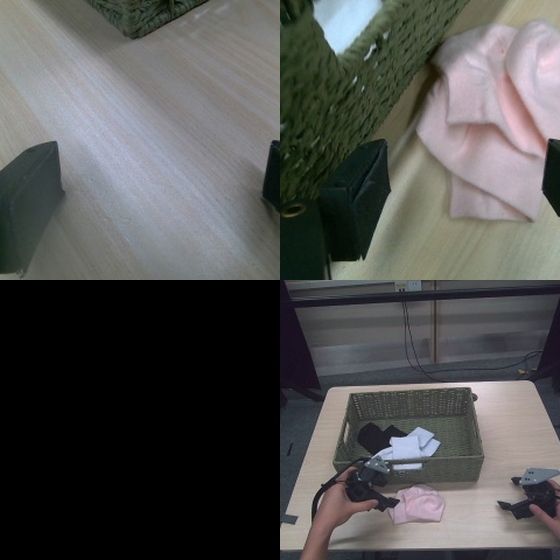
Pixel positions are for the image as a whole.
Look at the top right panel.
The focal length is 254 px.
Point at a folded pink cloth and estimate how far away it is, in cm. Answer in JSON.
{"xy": [498, 123], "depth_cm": 14.1}
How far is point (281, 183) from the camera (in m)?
0.09
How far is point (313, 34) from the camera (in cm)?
6.8
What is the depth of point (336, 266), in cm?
14.1
